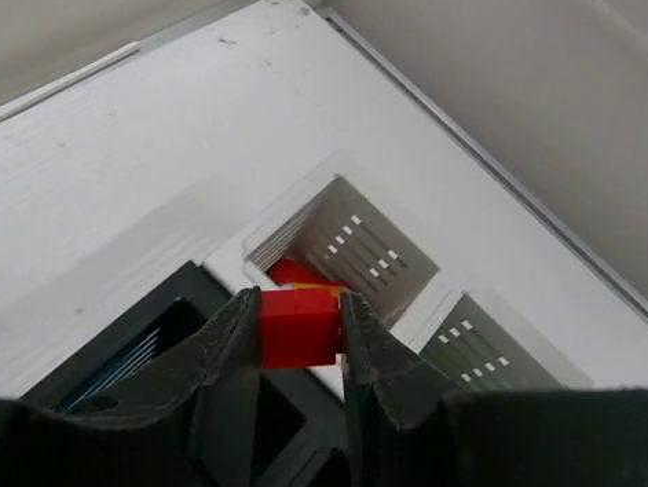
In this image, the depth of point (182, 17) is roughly forty-nine centimetres.
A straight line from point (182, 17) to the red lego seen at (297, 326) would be forty-four centimetres long.
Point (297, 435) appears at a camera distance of twenty-two centimetres.
